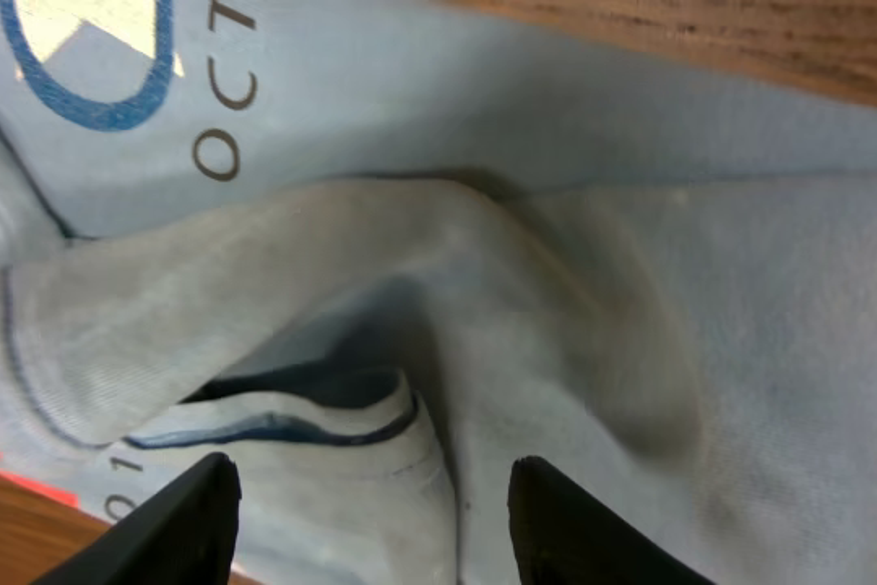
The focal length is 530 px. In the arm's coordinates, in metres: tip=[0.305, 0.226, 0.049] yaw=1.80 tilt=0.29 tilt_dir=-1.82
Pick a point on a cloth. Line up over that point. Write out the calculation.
Cloth: pixel (630, 325)
Spot straight below the gripper: (422, 363)
Error right in the picture ≈ 0.052 m
Error up in the picture ≈ 0.016 m
Picture right, in the arm's axes = (cos(yaw), sin(yaw)) = (cos(1.80), sin(1.80)) = (-0.227, 0.974)
Picture up, in the arm's axes = (-sin(yaw), cos(yaw)) = (-0.974, -0.227)
Move = error right × picture right + error up × picture up = 0.052 × (-0.227, 0.974) + 0.016 × (-0.974, -0.227) = (-0.027, 0.047) m
New position = tip + move = (0.305, 0.226) + (-0.027, 0.047) = (0.278, 0.273) m
Distance to move = √((-0.027)² + 0.047²) = 0.054 m
Lined up before moving (within 0.02 m)? 0.054 ≥ 0.02, so no
